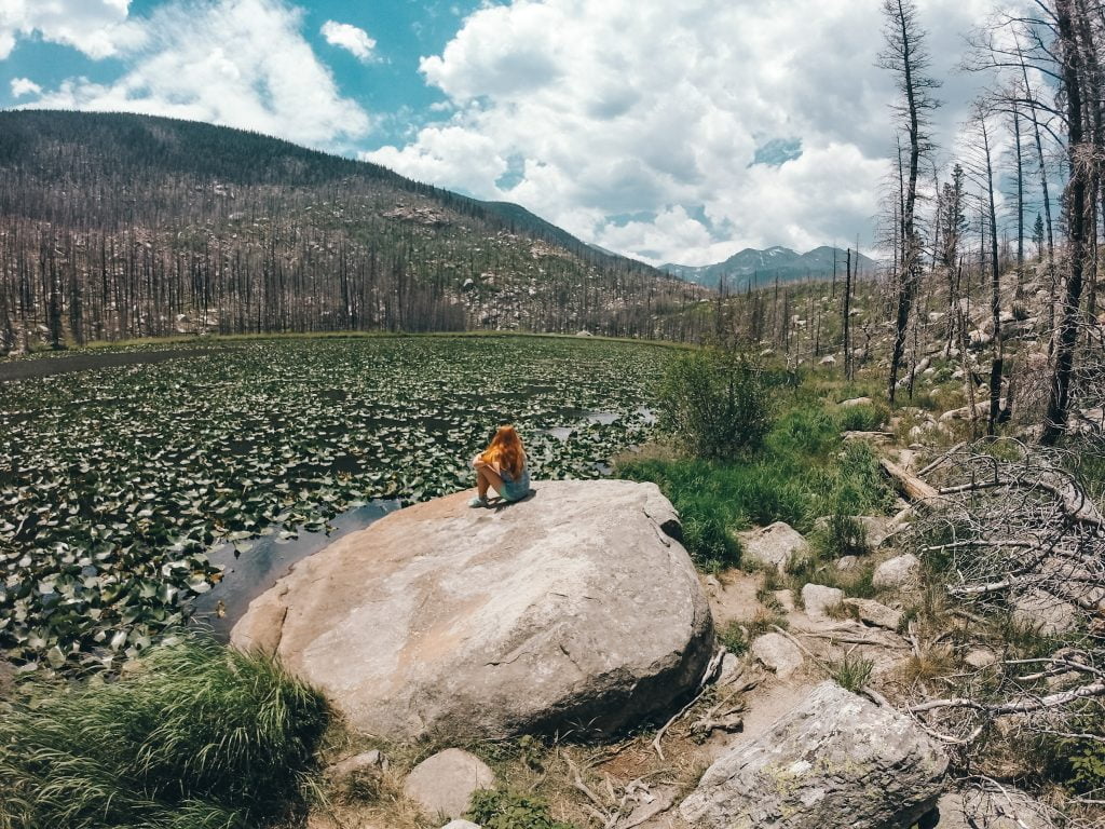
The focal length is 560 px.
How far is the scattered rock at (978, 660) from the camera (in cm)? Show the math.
Edges: (964, 658), (996, 658)
Real size ≈ 27.2 cm
Size in the image = 996 − 964 = 32 px
Distance from the camera = focal length × real size / size in the image = 560 × 27.2 / 32 = 476.0 cm
